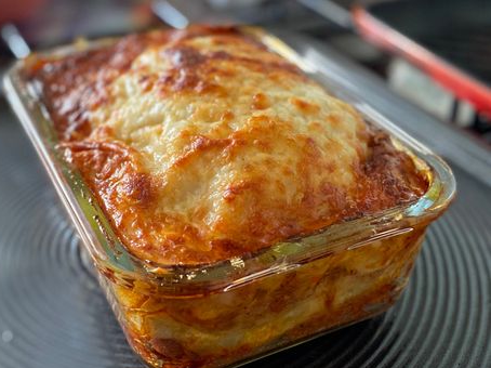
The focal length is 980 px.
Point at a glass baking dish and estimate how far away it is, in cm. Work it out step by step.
Position in the image: (250, 281)
Edges: (84, 246), (409, 272)
Span in the image = √((409 - 84)² + (272 - 246)²) = 326 px
Actual span ≈ 13.3 cm
Distance = focal length · actual span / span in the image = 980 · 13.3 / 326 = 40.0 cm
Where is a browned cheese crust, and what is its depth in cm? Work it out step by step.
Position in the image: (215, 143)
Edges: (43, 101), (420, 195)
Span in the image = √((420 - 43)² + (195 - 101)²) = 389 px
Actual span ≈ 17.3 cm
Distance = focal length · actual span / span in the image = 980 · 17.3 / 389 = 43.6 cm
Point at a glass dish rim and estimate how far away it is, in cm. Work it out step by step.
Position in the image: (243, 263)
Edges: (49, 175), (441, 211)
Span in the image = √((441 - 49)² + (211 - 175)²) = 394 px
Actual span ≈ 16.0 cm
Distance = focal length · actual span / span in the image = 980 · 16.0 / 394 = 39.8 cm
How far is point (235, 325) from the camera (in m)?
0.396
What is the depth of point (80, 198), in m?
0.416
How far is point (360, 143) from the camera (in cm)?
44.8
